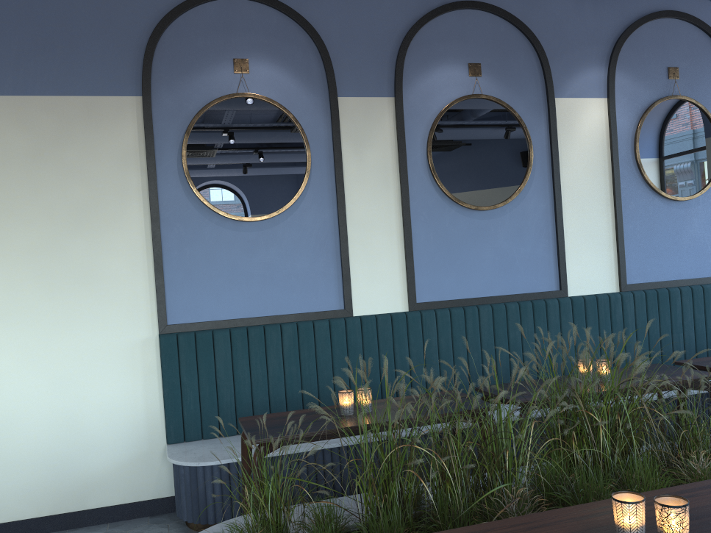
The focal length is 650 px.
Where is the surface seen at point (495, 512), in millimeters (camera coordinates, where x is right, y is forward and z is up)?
(500, 2333, -880)

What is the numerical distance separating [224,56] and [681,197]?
12.3 feet

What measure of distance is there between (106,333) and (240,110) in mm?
1680

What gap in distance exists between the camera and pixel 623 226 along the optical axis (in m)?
5.19

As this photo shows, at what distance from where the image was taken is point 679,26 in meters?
5.37

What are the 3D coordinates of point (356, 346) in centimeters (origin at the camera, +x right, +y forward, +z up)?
(1, 447, -55)

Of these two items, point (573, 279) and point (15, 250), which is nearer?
point (15, 250)

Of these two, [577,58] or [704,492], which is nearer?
[704,492]

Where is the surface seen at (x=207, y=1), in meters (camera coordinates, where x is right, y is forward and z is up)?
(-0.97, 4.27, 1.74)

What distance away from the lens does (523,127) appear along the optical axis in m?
4.93

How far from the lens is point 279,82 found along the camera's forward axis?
4.42 m

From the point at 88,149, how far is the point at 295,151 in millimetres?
1315

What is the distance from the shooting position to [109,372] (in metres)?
4.09

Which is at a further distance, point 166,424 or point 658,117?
point 658,117

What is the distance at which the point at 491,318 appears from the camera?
4762 millimetres

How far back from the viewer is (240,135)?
4.33 meters

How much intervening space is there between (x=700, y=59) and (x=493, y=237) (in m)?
2.42

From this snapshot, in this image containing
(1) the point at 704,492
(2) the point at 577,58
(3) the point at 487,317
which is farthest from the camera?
(2) the point at 577,58

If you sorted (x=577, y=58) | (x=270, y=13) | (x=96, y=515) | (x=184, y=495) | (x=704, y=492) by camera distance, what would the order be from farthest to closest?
(x=577, y=58), (x=270, y=13), (x=96, y=515), (x=184, y=495), (x=704, y=492)

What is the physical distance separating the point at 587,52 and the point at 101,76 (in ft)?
11.8

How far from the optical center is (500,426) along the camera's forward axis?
2679 millimetres

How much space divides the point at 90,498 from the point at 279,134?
2.63 meters

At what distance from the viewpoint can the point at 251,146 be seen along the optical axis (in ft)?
14.3
